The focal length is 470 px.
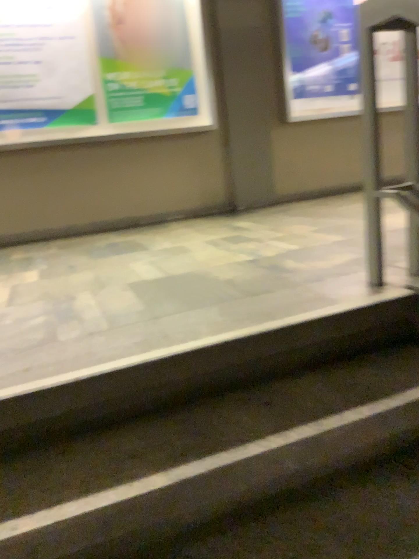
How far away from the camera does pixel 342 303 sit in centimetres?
145

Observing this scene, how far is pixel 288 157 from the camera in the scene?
462 centimetres

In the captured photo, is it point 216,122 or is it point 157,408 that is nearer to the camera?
point 157,408

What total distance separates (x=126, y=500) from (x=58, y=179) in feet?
11.5

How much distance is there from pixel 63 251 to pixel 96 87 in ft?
5.24

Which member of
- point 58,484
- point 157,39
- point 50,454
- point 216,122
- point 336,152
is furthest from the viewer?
point 336,152

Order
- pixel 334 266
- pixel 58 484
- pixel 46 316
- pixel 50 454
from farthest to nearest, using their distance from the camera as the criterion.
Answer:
pixel 334 266 → pixel 46 316 → pixel 50 454 → pixel 58 484

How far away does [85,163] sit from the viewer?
13.3 ft

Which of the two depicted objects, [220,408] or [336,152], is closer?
[220,408]

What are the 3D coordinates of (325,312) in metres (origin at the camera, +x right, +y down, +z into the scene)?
(0.34, 0.11, 1.37)

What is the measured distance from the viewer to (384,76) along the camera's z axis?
14.8 ft

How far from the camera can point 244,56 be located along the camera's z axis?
430 centimetres

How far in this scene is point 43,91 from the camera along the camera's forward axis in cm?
382

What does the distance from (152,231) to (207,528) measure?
276 centimetres

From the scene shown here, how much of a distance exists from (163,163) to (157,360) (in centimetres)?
333

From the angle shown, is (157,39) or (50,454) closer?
(50,454)

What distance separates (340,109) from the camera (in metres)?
4.73

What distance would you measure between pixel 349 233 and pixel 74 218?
2485 millimetres

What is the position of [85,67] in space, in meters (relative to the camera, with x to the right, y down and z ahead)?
(-1.02, -1.71, 3.89)

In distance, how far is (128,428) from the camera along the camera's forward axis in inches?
47.4

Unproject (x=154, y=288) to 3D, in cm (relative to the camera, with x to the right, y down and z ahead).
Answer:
(-22, 6, 192)

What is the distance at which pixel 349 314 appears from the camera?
1.39m

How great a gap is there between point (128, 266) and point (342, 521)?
1650mm
